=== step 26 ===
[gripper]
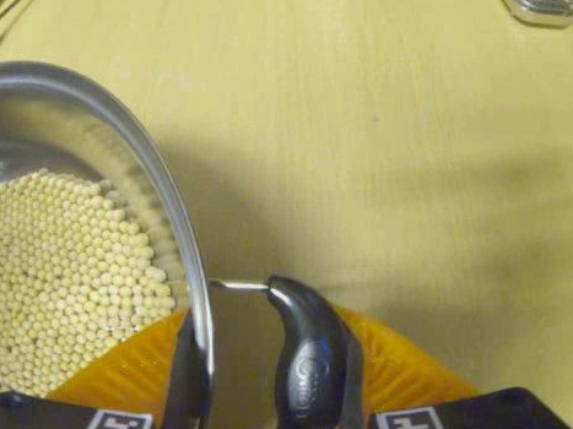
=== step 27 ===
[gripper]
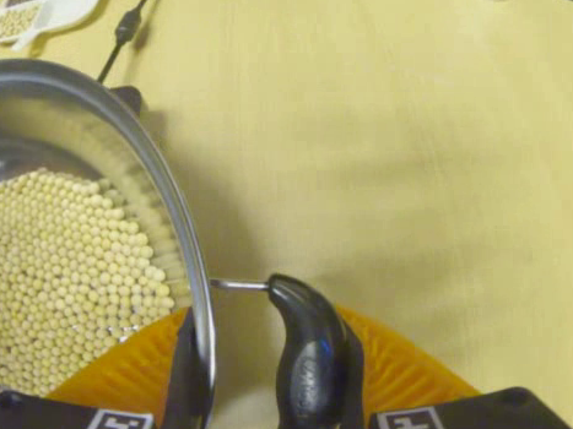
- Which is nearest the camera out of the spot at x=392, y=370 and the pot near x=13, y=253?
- The spot at x=392, y=370 is nearer the lens.
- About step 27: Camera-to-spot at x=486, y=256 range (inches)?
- Approximately 9.1 inches.
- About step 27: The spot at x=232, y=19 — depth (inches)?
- That's 11.8 inches.
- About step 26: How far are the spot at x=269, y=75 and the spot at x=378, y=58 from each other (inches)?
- ~3.3 inches
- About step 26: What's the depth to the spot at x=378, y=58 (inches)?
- It's 10.4 inches away.
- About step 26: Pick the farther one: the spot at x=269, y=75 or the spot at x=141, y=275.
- My answer is the spot at x=269, y=75.
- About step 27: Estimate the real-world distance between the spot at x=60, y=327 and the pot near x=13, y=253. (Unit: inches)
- Looks like 2.5 inches.
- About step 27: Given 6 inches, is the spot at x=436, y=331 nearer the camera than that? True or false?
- False
